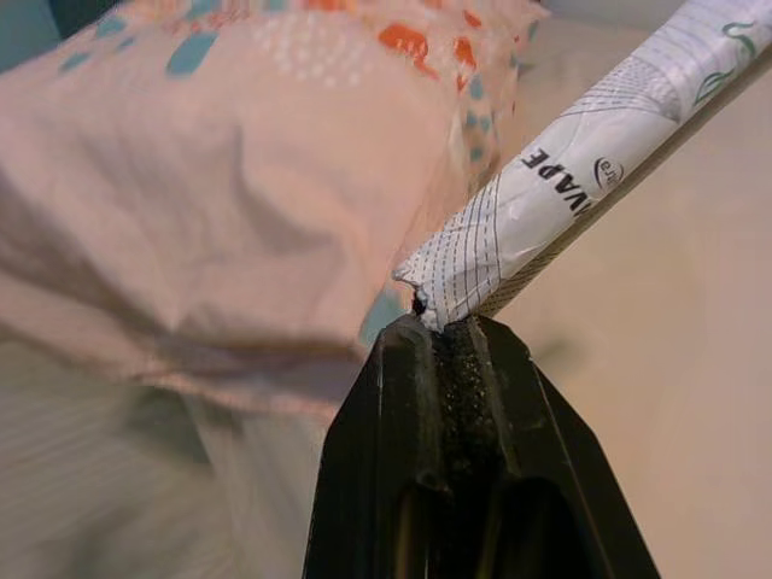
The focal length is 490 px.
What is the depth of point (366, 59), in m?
0.276
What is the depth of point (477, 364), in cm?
7.3
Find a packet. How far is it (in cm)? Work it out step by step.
Position in the image: (579, 181)
Edge pixels: (558, 118), (625, 192)
Apparent size = √((625 − 558)² + (192 − 118)²) = 100 px
Actual size ≈ 1.9 cm
Depth = focal length × actual size / apparent size = 490 × 1.9 / 100 = 9.3 cm
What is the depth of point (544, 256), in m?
0.093
